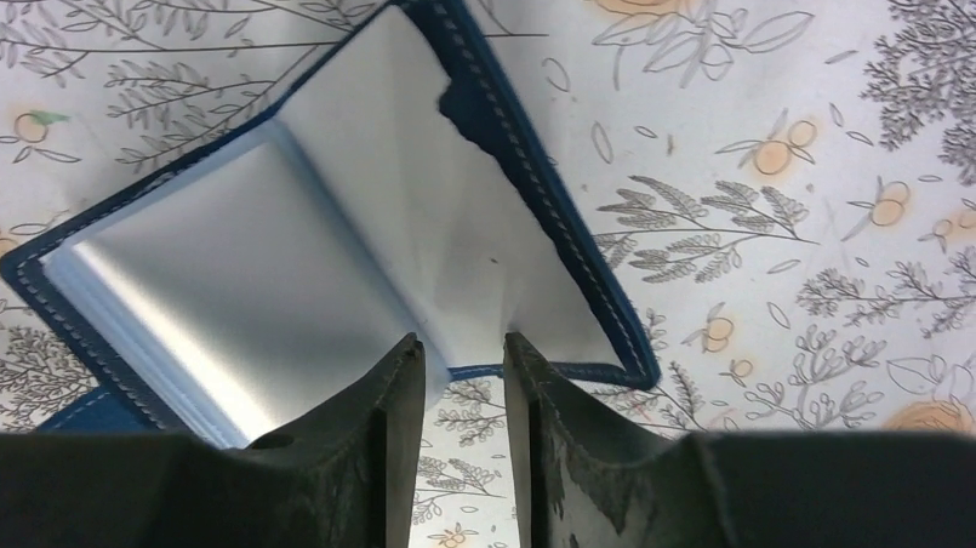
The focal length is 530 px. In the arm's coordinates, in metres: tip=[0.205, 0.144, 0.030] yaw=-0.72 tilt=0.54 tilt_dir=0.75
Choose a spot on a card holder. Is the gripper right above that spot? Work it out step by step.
Card holder: pixel (366, 221)
Where the gripper would land: (460, 309)
Gap right in the image ≈ -0.028 m
Gap up in the image ≈ 0.031 m
Image right, in the arm's axes = (cos(yaw), sin(yaw)) = (cos(-0.72), sin(-0.72)) = (0.752, -0.659)
Image up, in the arm's axes = (-sin(yaw), cos(yaw)) = (0.659, 0.752)
Move = gap right * image right + gap up * image up = -0.028 * (0.752, -0.659) + 0.031 * (0.659, 0.752) = (-0.001, 0.042) m
New position = tip + move = (0.205, 0.144) + (-0.001, 0.042) = (0.204, 0.186) m
Length of the move = sqrt((-0.001)^2 + 0.042^2) = 0.042 m
Lined up (within 0.02 m)? 0.042 >= 0.02, so no
